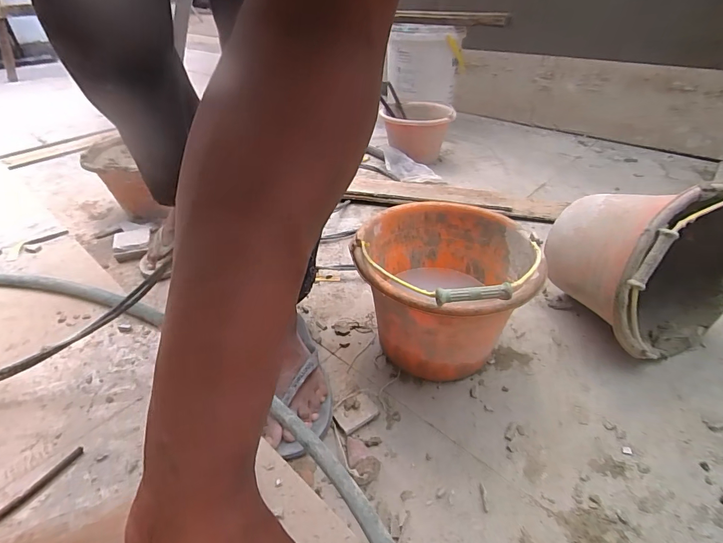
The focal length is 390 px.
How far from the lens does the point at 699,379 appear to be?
64.8cm

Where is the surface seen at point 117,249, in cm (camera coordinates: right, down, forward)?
(-53.4, -4.9, 84.4)

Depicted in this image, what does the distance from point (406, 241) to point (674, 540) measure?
514 mm

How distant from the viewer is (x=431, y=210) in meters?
0.67

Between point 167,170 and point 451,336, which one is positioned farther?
point 167,170

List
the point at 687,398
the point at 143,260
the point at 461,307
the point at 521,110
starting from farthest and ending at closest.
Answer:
the point at 521,110 → the point at 143,260 → the point at 687,398 → the point at 461,307

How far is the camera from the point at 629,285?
1.761 feet

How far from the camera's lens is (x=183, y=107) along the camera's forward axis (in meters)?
0.63

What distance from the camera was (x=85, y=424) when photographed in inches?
17.62

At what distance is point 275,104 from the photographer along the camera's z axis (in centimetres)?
19.3

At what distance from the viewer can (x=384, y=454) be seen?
522 millimetres

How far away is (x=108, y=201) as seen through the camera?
1.07 meters

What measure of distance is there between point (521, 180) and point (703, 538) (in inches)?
36.86

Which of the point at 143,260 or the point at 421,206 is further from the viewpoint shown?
the point at 143,260

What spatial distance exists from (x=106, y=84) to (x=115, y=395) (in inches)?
17.03

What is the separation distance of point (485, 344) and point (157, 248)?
67.5 centimetres

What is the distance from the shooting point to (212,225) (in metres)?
0.18

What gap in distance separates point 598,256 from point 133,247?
0.91 meters

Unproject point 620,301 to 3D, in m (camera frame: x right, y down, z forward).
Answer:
(0.370, 0.043, 0.564)

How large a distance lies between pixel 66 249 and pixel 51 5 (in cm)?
41.9

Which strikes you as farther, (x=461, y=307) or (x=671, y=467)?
(x=671, y=467)

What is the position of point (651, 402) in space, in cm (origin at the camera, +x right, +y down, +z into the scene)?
(43.6, 19.7, 59.6)

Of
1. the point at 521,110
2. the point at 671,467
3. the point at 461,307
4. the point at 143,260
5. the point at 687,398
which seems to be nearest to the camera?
the point at 461,307
